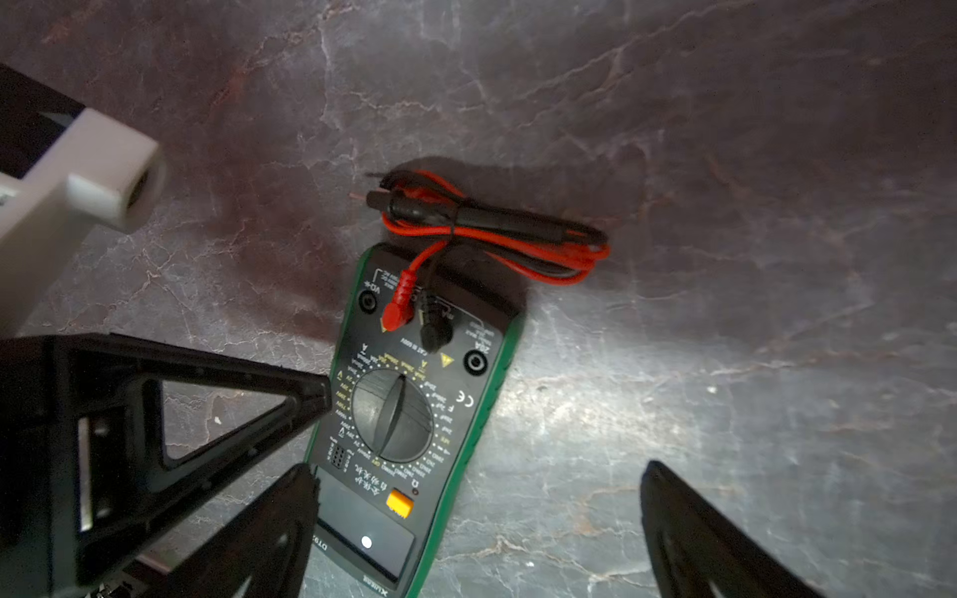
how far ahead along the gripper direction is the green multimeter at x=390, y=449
50mm

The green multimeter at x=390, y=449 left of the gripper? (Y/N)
Y

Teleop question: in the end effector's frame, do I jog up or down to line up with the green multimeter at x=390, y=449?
down

